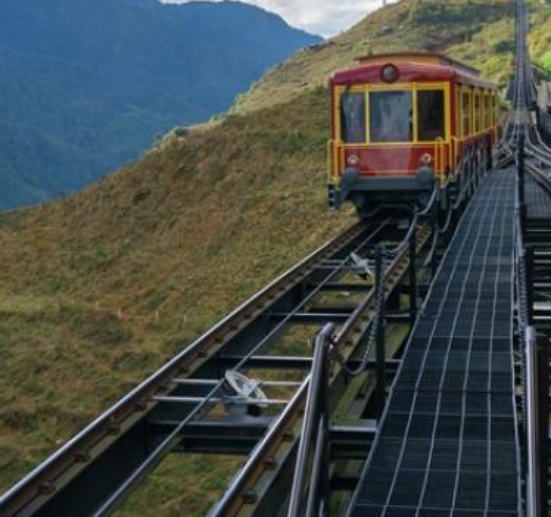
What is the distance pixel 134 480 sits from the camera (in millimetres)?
6343

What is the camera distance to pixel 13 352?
23842mm

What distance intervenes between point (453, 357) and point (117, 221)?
2600cm

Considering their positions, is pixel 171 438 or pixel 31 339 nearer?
pixel 171 438

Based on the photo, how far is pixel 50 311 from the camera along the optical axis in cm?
2690

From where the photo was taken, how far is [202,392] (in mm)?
8557

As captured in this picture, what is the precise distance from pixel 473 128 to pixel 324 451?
16.3 m

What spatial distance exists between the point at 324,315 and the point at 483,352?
240 centimetres

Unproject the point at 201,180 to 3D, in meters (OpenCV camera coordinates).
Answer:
(-2.57, -2.70, 35.84)

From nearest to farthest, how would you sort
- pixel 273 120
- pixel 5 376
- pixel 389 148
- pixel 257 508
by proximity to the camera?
1. pixel 257 508
2. pixel 389 148
3. pixel 5 376
4. pixel 273 120

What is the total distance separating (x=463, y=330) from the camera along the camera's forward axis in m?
10.2

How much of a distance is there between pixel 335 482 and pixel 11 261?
26029 mm

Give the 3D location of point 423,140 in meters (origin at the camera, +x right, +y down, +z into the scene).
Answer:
(2.33, -1.85, 16.24)

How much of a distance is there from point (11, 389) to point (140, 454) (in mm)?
15023

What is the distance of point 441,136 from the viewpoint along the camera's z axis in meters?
16.3

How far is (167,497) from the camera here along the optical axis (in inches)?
657

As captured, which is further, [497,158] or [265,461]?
[497,158]

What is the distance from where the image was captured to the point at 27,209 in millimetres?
44154

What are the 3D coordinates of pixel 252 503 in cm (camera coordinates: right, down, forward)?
(-13, 138, 597)

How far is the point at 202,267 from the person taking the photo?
92.8 ft

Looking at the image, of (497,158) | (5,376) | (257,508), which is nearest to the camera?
(257,508)

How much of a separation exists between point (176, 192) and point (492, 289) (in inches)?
959

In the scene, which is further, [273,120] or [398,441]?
[273,120]
